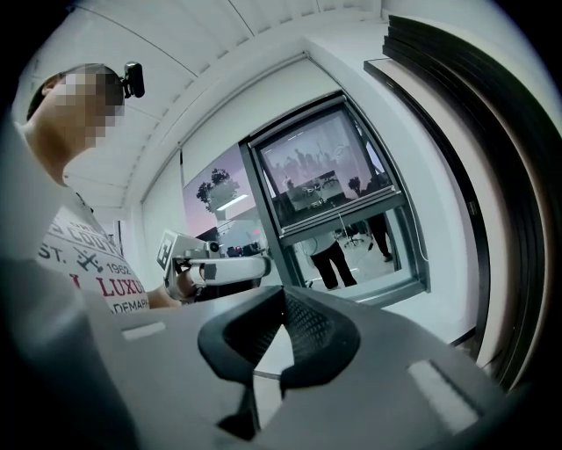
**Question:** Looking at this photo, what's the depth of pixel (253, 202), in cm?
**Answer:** ~95.3 centimeters.

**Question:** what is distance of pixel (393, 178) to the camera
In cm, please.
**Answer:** ~64.5 centimeters.

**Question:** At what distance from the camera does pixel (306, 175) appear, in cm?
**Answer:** ~87.1 centimeters.

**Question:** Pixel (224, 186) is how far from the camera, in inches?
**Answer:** ~40.9 inches.

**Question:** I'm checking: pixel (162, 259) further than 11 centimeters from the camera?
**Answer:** Yes.

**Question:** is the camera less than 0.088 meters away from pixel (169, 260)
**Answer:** No.

